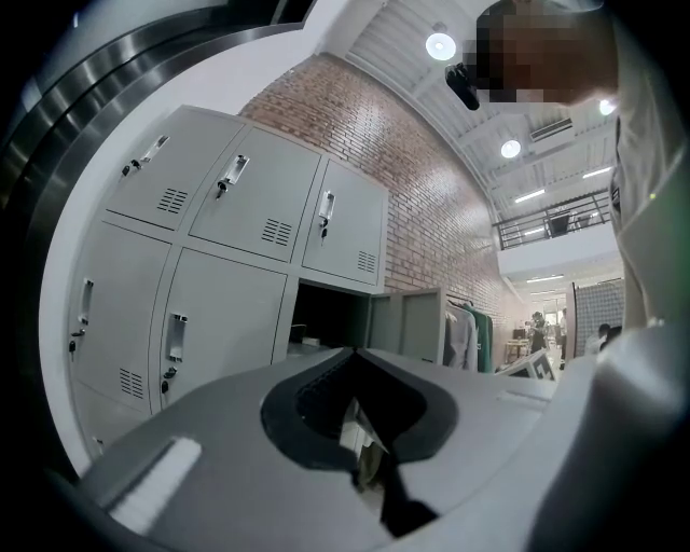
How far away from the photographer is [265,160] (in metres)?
0.396

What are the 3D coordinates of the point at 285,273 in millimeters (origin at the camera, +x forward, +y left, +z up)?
(391, 151, -6)

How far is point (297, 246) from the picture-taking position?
0.413 meters

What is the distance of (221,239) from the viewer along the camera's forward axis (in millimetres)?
324

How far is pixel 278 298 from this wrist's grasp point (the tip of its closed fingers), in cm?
31.6

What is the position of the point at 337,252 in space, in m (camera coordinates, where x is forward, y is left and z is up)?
(0.470, 0.023, 0.053)

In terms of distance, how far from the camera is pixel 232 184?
345mm

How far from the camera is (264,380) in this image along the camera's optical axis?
0.197 ft

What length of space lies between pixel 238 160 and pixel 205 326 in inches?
17.27

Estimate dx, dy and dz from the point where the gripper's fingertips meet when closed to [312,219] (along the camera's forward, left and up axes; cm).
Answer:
(33.5, 10.4, 20.0)

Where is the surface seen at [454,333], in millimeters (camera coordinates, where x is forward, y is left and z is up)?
(765, -595, -346)

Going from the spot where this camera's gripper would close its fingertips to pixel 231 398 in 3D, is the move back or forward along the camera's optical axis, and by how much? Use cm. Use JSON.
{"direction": "back", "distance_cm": 6.5}

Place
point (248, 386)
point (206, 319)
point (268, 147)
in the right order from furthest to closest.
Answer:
point (268, 147) → point (206, 319) → point (248, 386)

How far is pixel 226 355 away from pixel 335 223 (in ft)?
1.474

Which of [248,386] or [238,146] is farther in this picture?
[238,146]

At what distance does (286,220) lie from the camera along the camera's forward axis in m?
0.407

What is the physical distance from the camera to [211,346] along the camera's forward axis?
0.912 ft

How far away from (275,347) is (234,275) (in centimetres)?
19.7

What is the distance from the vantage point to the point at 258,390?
0.170 feet

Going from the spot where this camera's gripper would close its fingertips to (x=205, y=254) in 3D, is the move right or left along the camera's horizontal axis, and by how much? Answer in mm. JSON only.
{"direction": "left", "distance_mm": 327}

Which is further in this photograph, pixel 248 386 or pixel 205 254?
pixel 205 254

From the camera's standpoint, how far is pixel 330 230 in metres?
0.470

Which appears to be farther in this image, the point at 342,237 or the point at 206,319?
the point at 342,237

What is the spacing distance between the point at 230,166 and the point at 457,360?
4.061ft

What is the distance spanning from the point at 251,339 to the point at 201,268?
197 mm

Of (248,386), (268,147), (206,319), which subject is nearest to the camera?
(248,386)

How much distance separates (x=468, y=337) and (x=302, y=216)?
1022 millimetres
